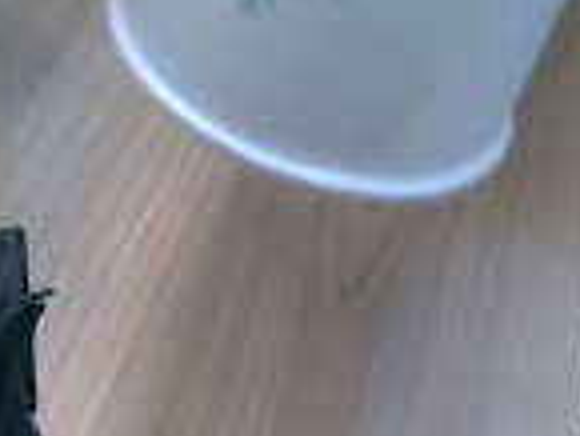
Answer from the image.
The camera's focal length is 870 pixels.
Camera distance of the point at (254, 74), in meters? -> 0.118 meters
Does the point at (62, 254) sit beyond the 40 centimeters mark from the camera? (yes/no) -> No
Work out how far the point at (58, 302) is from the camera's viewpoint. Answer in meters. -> 0.209 meters
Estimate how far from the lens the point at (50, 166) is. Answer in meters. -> 0.228 meters
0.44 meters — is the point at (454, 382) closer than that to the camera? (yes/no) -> Yes
